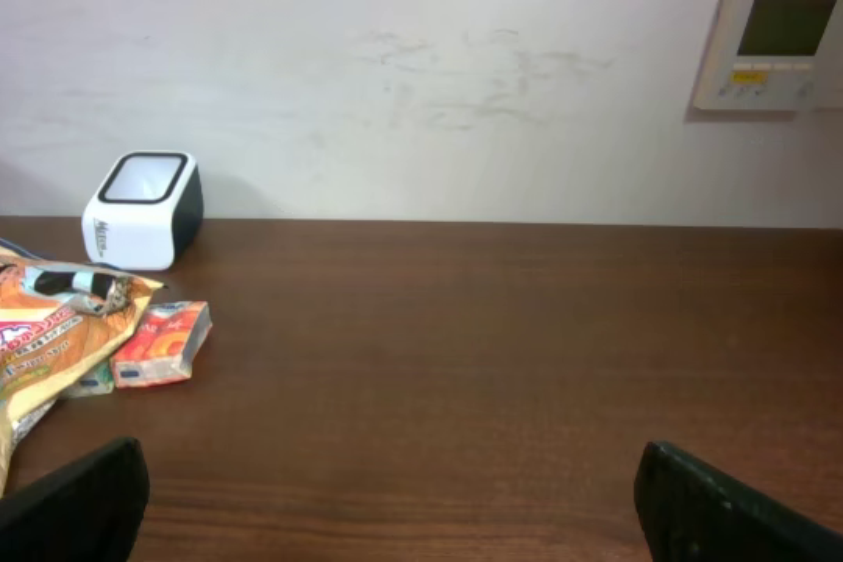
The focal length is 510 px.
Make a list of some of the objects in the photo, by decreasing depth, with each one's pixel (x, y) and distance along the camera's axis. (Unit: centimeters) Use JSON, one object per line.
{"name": "white wall thermostat", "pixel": [149, 206], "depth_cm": 49.3}
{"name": "orange snack bag", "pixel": [163, 348], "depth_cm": 35.8}

